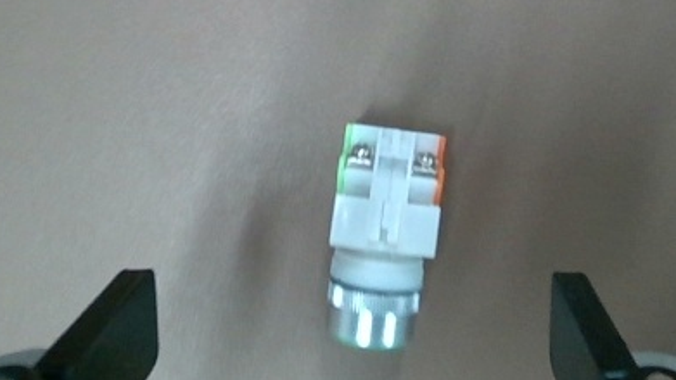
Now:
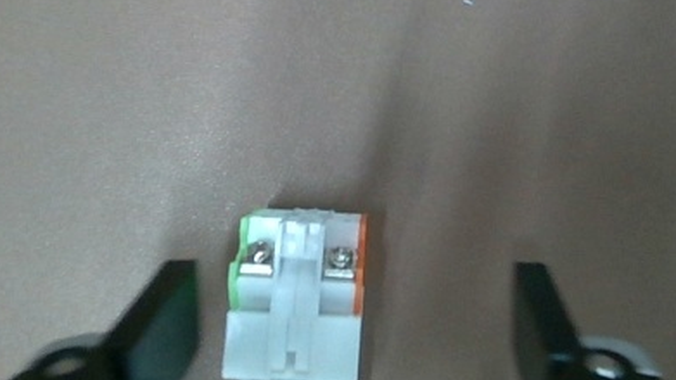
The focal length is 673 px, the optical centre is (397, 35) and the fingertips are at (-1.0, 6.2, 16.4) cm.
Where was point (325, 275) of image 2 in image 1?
[414, 172]
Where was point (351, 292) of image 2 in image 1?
[433, 187]
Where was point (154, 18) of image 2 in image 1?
out of view
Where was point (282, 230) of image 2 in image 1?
[381, 134]
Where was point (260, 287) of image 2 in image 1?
[361, 177]
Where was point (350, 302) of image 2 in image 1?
[432, 195]
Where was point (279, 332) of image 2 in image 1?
[376, 213]
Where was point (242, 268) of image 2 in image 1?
[349, 161]
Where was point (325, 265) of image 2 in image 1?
[414, 164]
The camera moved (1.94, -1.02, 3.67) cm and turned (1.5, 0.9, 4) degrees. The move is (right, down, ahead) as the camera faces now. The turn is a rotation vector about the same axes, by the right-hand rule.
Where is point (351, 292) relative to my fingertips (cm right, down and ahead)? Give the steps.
Same point in image 1: (433, 187)
Lens distortion: small
Without the rotation = (433, 187) rotated by (-1.5, -0.9, -4) degrees = (434, 203)
Shift in y = 203 - 292 = -89 px
Pixels from centre = 203 - 35 = 168 px
Depth = (focal length * move down - pixels from centre * move ahead) / shift = (673 * (-1.02) - 168 * 3.67) / (-89) = (-686.46 - 616.56) / (-89) = -1303.02 / (-89) = 14.6 cm
Right of the camera = (x - centre x) * depth / focal length = (351 - 397) * 14.6 / 673 = -1.0 cm
Down from the camera = (y - centre y) * depth / focal length = (292 - 35) * 14.6 / 673 = 5.6 cm
Offset = (right, down, depth) - fingertips = (-1.0, 5.6, 14.6) - (-1.0, 6.2, 16.4) = (0.0, -0.6, -1.8) cm
Between the fingers? yes
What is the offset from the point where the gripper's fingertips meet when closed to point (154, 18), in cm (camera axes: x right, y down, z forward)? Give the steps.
Same point in image 1: out of view, so can't triangulate
Depth ~ 18.3 cm
Right of the camera = (x - centre x) * depth / focal length = (154 - 397) * 18.3 / 673 = -6.6 cm
Down from the camera = (y - centre y) * depth / focal length = (18 - 35) * 18.3 / 673 = -0.5 cm
Offset = (right, down, depth) - fingertips = (-6.6, -0.5, 18.3) - (-1.0, 6.2, 16.4) = (-5.6, -6.7, 1.9) cm
Between the fingers? no
